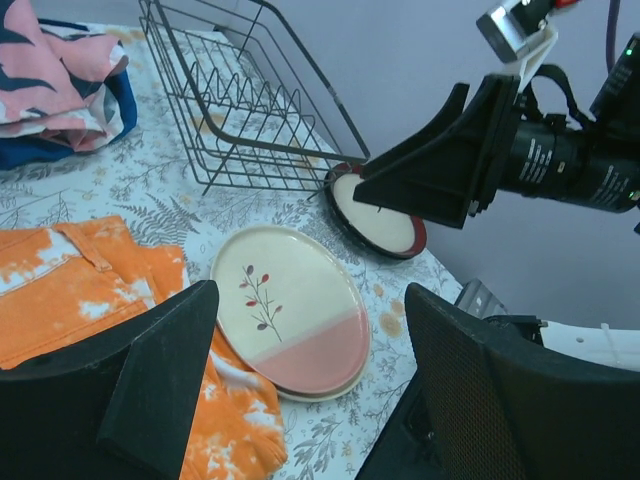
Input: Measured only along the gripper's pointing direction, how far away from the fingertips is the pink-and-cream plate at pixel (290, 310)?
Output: approximately 14.4 centimetres
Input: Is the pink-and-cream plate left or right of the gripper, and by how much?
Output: 2.4 centimetres to the left
